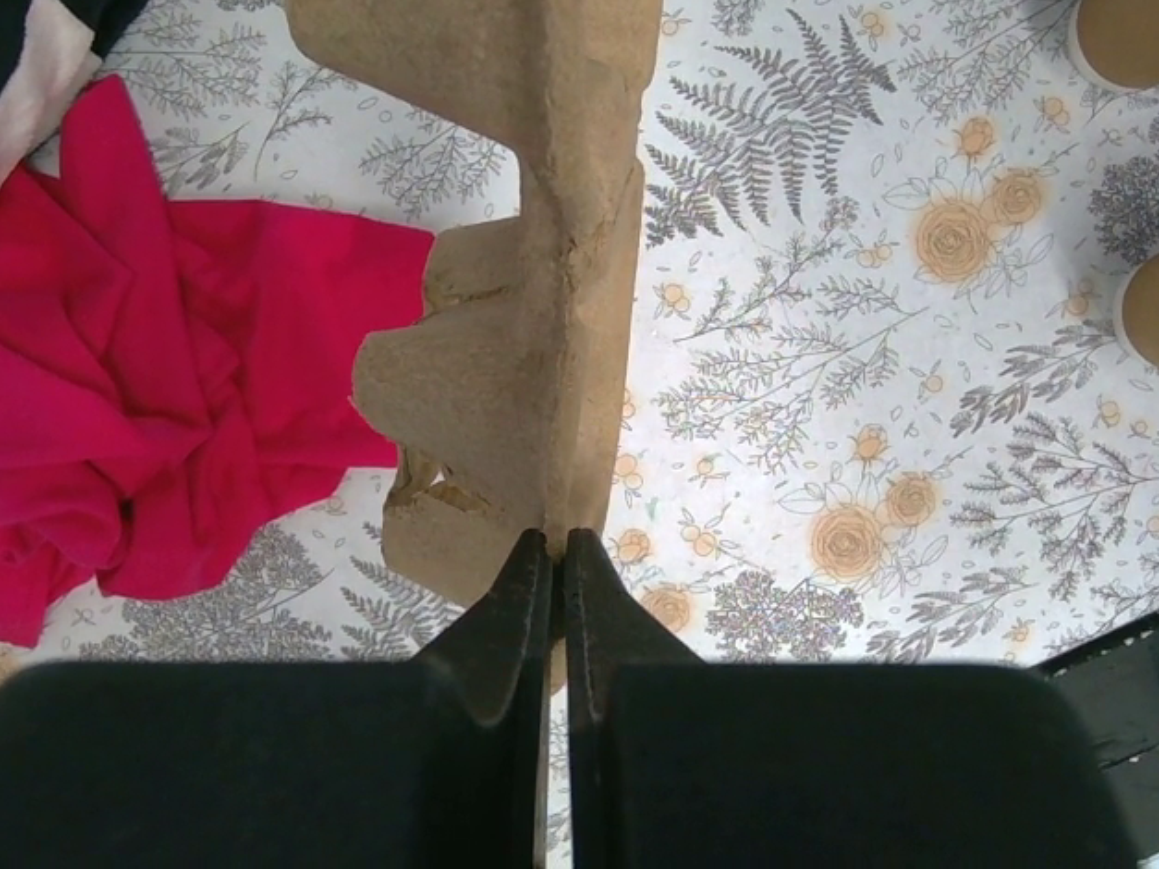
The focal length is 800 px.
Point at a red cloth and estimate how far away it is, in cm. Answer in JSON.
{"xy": [134, 420], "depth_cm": 35.0}
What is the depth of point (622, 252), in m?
0.13
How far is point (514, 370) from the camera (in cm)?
14.2
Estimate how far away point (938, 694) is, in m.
0.03
